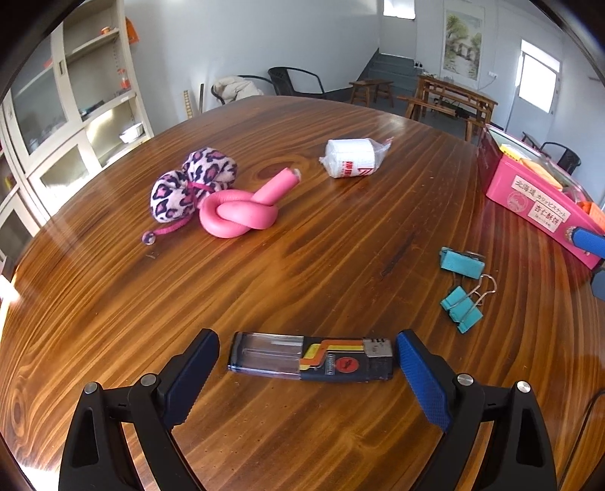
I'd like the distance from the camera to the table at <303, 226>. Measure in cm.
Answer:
17.6 centimeters.
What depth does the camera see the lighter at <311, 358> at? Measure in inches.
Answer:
4.2 inches.
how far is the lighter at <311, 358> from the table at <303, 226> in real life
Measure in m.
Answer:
0.102 meters.
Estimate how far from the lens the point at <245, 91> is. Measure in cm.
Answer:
129.2 centimeters.
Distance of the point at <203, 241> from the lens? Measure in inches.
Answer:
6.8 inches.
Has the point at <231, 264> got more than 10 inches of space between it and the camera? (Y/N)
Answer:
N.
